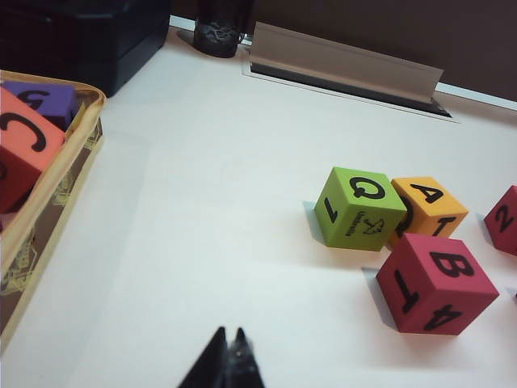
To center on the lime-green cube near x=359, y=207, the arm must translate right.
The lateral offset of the pink cube near x=436, y=283 from the gripper fingertips is 11.8 cm right.
The in-plane displacement between the gripper axis and the purple block near x=48, y=100 amounts to 16.0 cm left and 0.5 cm up.
The TCP must translate sideways to align with the gold-trimmed box near x=48, y=210, by 12.9 cm left.
The camera is separated from the purple block near x=48, y=100 by 28.4 cm.
